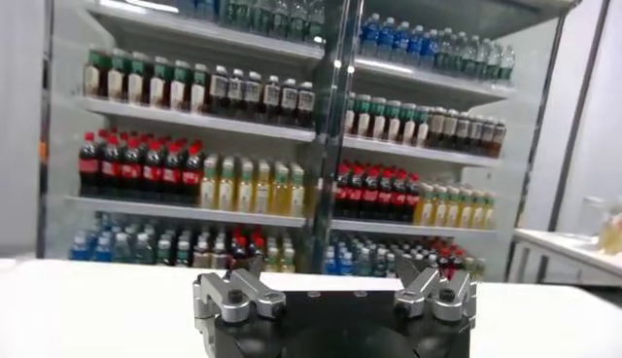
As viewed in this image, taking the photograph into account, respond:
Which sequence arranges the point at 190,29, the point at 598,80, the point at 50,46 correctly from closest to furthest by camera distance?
the point at 50,46 < the point at 190,29 < the point at 598,80

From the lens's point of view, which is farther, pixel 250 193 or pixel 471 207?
pixel 471 207

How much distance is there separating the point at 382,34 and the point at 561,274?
2.31 metres

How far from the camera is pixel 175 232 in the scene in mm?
1411

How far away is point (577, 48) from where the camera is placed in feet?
7.64

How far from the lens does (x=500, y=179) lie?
1.63m

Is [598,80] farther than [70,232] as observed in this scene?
Yes

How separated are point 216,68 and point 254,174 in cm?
44.3

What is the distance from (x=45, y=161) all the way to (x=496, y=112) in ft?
6.51

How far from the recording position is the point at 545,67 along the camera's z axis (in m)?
1.45

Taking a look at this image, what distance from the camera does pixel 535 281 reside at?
7.647 ft

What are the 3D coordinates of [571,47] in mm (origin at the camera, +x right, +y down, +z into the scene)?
(1906, -998, 2322)

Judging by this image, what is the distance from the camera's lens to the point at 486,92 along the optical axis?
154.1 centimetres

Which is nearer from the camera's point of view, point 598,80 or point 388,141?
point 388,141

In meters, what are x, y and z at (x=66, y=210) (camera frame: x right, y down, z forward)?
(-0.906, 0.098, 1.176)

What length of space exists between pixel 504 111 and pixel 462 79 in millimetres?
321

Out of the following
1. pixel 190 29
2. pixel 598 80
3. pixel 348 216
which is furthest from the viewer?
pixel 598 80

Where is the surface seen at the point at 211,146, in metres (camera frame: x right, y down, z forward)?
(-0.475, -0.179, 1.524)

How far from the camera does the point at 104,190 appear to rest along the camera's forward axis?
120.5 cm

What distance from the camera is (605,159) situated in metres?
2.51

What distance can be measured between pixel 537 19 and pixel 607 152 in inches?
67.36

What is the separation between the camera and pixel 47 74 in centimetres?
101.4

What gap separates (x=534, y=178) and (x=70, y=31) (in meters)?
2.88
